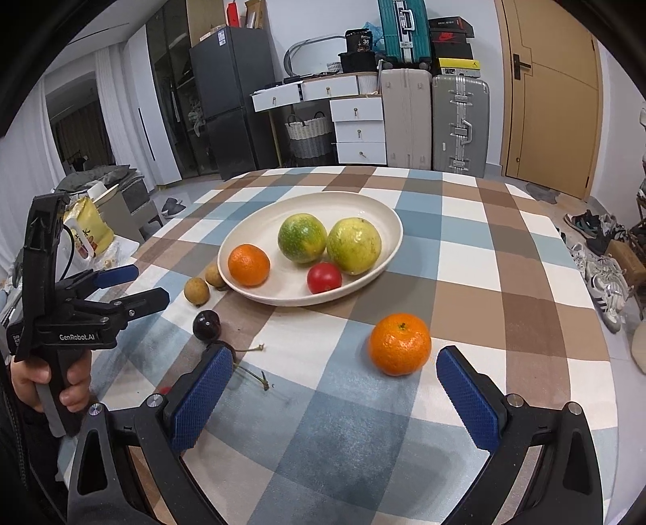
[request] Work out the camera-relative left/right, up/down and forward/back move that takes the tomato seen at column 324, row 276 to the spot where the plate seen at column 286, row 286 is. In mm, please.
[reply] 40 mm left, 10 mm down, 35 mm forward.
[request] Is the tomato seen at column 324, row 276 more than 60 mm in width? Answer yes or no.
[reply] No.
